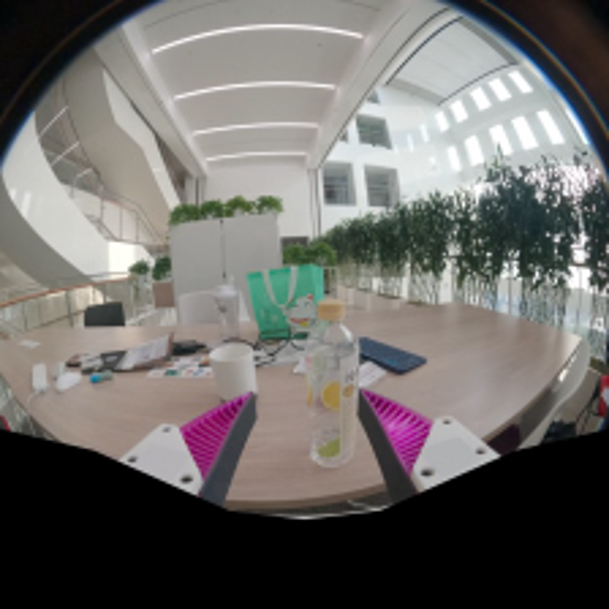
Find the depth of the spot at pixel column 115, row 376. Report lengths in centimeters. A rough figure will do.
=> Maybe 50 centimeters.
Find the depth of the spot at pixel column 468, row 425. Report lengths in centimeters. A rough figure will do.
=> Maybe 28 centimeters.
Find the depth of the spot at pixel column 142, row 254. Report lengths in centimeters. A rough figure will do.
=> Maybe 514 centimeters.
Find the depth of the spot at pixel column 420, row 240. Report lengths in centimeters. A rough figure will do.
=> Maybe 289 centimeters.
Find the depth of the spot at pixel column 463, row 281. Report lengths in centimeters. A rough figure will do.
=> Maybe 232 centimeters.
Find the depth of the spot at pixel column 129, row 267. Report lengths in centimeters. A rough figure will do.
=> Maybe 286 centimeters.
